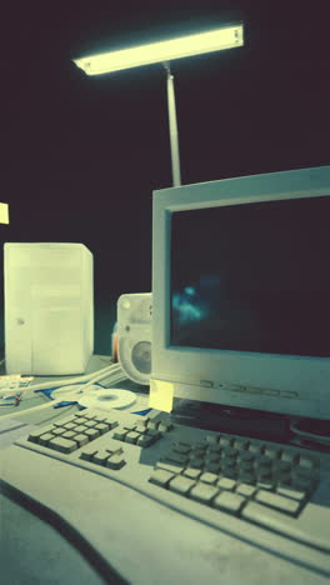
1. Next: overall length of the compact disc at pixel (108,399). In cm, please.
11.4cm.
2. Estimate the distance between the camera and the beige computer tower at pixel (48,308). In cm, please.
99.9cm.
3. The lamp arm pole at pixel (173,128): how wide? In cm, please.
1.6cm.
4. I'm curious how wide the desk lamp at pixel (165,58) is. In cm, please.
38.5cm.
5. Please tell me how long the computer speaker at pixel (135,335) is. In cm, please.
20.1cm.
